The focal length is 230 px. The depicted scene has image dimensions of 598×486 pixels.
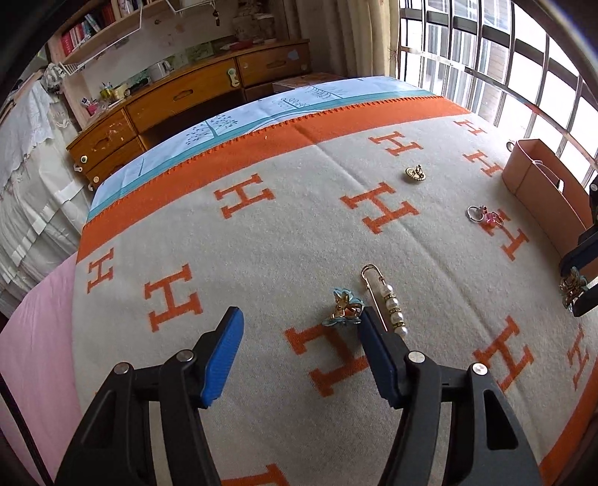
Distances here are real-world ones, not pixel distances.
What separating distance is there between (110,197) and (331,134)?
321 mm

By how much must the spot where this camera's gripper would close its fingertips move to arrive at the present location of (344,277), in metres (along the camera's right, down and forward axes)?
(0.029, -0.020, 0.010)

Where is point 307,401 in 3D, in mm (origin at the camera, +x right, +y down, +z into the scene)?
(5, 78, 103)

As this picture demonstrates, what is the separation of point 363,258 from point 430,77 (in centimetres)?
100.9

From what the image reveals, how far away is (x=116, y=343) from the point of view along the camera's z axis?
0.426ft

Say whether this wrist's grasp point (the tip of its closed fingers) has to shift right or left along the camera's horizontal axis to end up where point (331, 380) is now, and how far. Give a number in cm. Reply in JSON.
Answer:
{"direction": "right", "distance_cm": 1.8}

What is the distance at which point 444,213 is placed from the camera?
0.156 meters

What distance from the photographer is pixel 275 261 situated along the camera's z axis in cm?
15.3

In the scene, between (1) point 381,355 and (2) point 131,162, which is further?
(2) point 131,162

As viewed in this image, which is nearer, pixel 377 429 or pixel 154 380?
pixel 154 380

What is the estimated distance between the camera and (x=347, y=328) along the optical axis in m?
0.123

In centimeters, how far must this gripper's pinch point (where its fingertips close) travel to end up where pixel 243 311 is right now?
3.3

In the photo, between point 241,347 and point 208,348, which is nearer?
point 208,348

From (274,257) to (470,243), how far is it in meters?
0.148

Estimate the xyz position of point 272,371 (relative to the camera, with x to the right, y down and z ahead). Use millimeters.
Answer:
(-14, 65, 114)

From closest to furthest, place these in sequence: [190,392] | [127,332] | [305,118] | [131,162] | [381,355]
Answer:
[190,392], [381,355], [127,332], [305,118], [131,162]

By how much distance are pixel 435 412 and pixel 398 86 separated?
510 mm

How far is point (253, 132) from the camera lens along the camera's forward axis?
0.853 feet

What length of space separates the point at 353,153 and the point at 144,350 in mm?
251

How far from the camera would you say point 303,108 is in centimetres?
29.5

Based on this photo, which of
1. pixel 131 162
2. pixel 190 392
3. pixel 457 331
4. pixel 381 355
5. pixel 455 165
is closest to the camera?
pixel 190 392

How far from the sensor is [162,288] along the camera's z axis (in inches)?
6.00

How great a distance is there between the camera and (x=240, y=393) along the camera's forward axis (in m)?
0.109

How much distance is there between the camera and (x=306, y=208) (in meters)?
0.175

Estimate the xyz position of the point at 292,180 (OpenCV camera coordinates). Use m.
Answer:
(-0.005, -0.065, 0.196)

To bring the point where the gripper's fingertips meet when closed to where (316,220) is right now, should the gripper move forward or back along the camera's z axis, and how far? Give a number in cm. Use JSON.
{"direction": "forward", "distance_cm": 3.7}

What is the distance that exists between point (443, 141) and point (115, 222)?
411 millimetres
